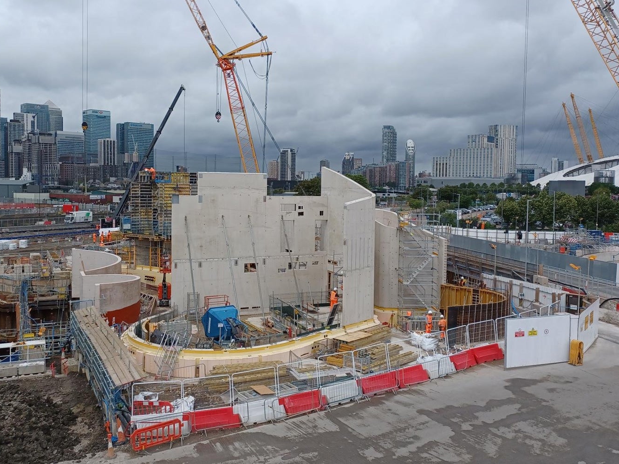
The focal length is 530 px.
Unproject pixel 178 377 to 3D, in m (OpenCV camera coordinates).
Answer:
(-4.20, 4.66, 16.95)

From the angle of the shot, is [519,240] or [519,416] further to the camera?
[519,240]

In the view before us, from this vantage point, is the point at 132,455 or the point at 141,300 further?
the point at 141,300

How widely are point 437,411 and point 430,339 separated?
4.77 meters

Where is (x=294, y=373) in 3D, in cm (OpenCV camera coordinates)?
(-46, 420, 1569)

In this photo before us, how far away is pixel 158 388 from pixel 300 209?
12804 mm

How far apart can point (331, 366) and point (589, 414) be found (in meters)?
7.22

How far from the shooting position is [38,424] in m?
12.8

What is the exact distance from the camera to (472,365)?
670 inches

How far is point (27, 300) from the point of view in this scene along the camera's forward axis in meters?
27.4

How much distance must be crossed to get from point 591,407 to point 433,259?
1162 centimetres

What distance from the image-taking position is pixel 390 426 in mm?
12539

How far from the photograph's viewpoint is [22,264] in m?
34.9

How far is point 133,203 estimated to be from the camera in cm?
3795

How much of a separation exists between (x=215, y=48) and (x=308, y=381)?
45.1 meters

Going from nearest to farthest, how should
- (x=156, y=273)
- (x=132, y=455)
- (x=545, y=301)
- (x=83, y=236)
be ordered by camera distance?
(x=132, y=455)
(x=545, y=301)
(x=156, y=273)
(x=83, y=236)

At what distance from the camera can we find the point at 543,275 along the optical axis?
97.5 feet

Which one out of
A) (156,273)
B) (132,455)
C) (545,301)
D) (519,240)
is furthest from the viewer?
(519,240)

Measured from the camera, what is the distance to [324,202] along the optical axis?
2525 centimetres

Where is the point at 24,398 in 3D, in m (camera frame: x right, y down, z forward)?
(-7.79, 4.55, 14.42)

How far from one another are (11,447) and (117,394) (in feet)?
7.80

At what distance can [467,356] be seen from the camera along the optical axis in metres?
17.0
